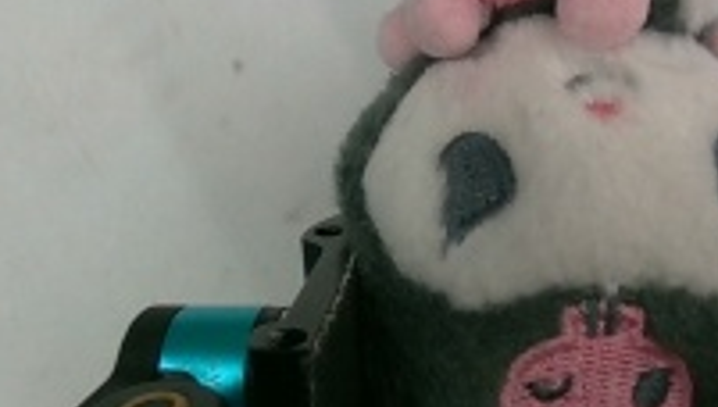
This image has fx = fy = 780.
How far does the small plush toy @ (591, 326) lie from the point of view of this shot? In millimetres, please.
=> That's 59mm.
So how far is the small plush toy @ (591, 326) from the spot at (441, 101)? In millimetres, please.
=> My estimate is 23mm.
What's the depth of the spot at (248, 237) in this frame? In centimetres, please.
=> About 15.2cm from the camera.
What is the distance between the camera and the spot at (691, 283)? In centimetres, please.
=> Around 5.8cm.
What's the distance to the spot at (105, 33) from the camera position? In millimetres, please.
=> Depth: 168mm.
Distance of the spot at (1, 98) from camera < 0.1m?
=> No.
